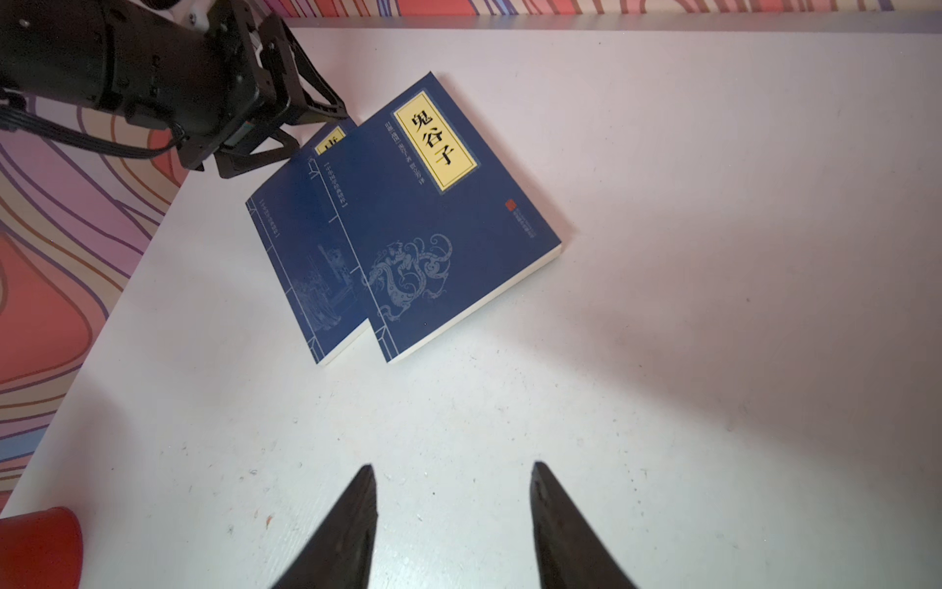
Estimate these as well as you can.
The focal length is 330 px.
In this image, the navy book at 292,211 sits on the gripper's left.
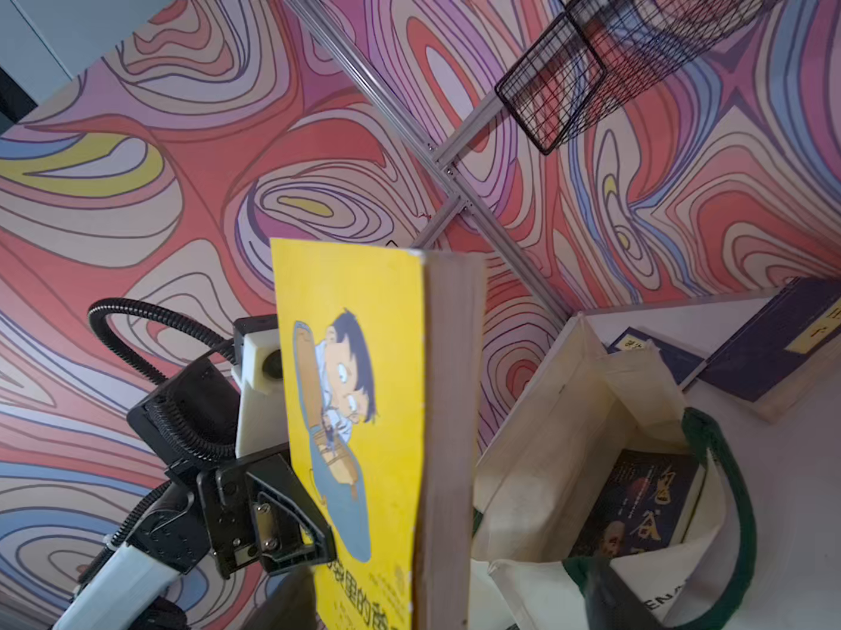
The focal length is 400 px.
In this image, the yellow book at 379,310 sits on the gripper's left.
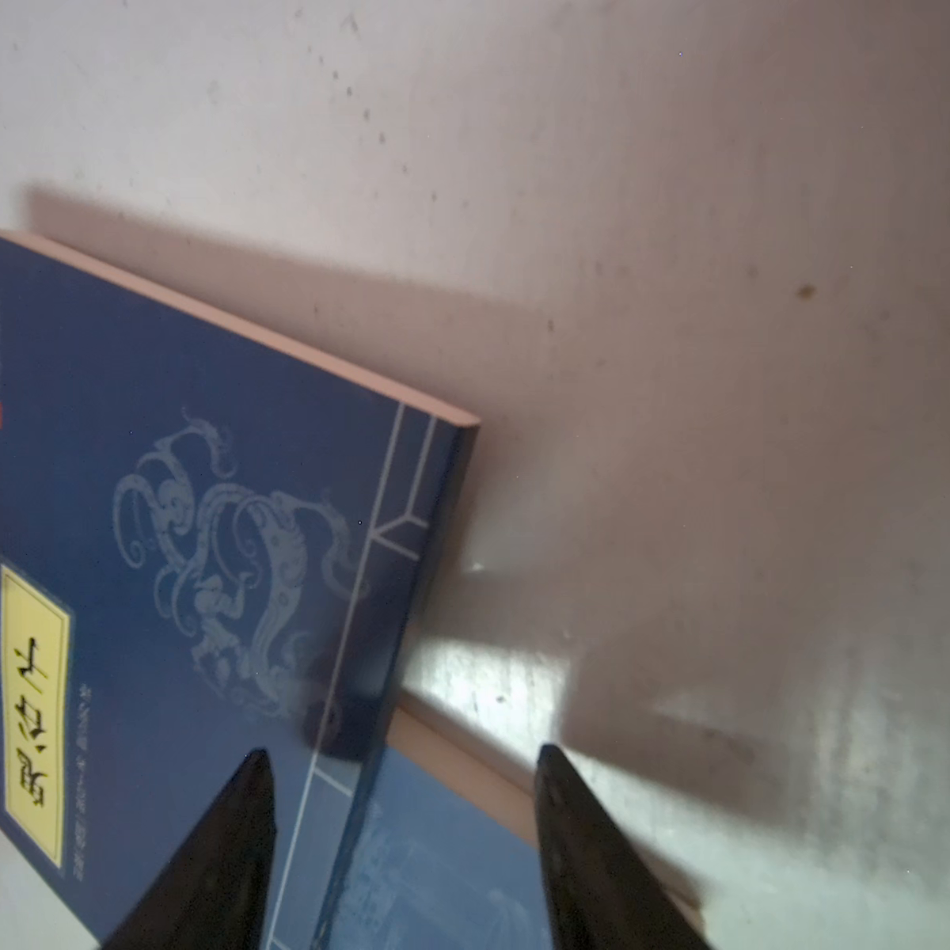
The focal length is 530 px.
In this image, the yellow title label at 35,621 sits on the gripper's left.
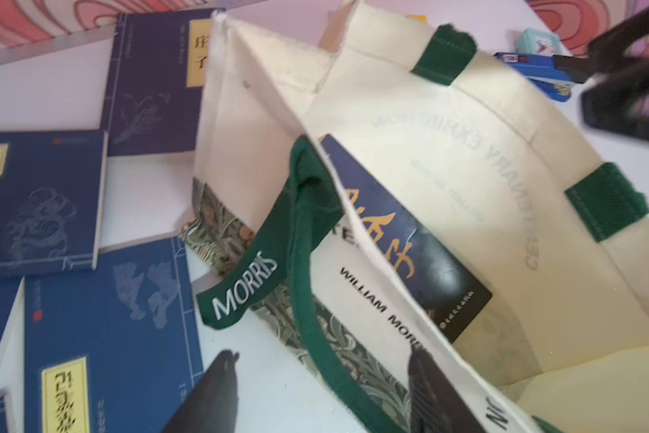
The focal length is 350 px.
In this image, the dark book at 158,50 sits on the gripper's left.
